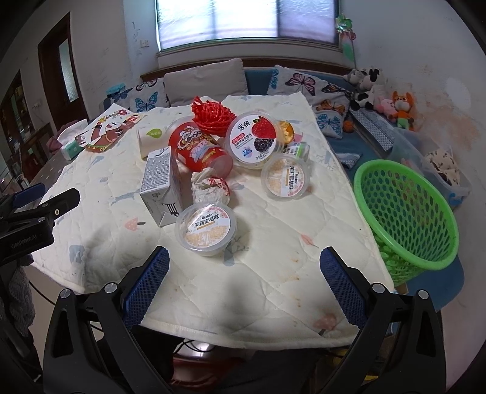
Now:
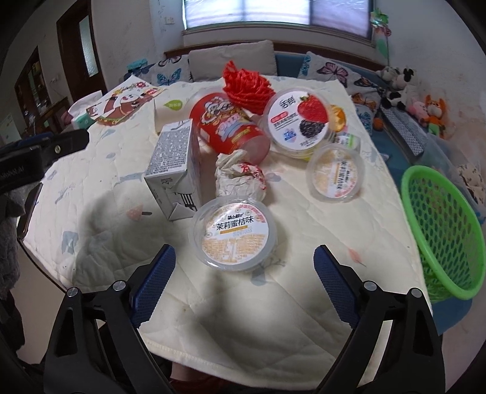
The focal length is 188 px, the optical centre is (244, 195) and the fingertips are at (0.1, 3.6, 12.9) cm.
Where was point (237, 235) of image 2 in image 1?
[208, 228]
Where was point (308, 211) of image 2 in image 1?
[266, 208]
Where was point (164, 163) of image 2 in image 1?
[153, 182]
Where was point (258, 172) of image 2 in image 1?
[221, 183]
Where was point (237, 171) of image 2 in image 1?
[206, 184]
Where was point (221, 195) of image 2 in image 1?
[196, 202]
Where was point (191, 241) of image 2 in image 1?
[177, 236]
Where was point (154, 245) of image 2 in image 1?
[150, 246]
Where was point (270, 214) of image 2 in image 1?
[233, 213]
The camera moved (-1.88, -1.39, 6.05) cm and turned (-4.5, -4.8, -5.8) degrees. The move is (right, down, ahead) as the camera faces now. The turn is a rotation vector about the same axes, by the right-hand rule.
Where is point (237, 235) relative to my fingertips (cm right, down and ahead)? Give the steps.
Same point in image 1: (208, 228)
Lens distortion: small
Corrected for the turn = (208, 228) rotated by (4.5, 4.8, 5.8) degrees = (222, 210)
Shift in y = 210 - 235 = -25 px
Pixels from centre = 210 - 195 = 15 px
Depth = (focal length * move down - pixels from centre * move ahead) / shift = (188 * (-1.39) - 15 * 6.05) / (-25) = (-261.32 - 90.75) / (-25) = -352.07 / (-25) = 14.1 cm
Right of the camera = (x - centre x) * depth / focal length = (237 - 244) * 14.1 / 188 = -0.5 cm
Down from the camera = (y - centre y) * depth / focal length = (235 - 195) * 14.1 / 188 = 3.0 cm
Offset = (right, down, depth) - fingertips = (-0.5, 3.0, 14.1) - (0.1, 3.6, 12.9) = (-0.6, -0.6, 1.2) cm
Between the fingers? maybe
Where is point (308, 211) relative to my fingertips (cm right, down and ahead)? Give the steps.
Same point in image 1: (266, 208)
Lens distortion: too large to triangulate
Depth by eye ≈ 19.5 cm
Right of the camera ≈ 7.0 cm
Down from the camera ≈ 1.7 cm
Offset = (right, down, depth) - fingertips = (7.0, 1.7, 19.5) - (0.1, 3.6, 12.9) = (6.9, -1.9, 6.6) cm
Between the fingers? no
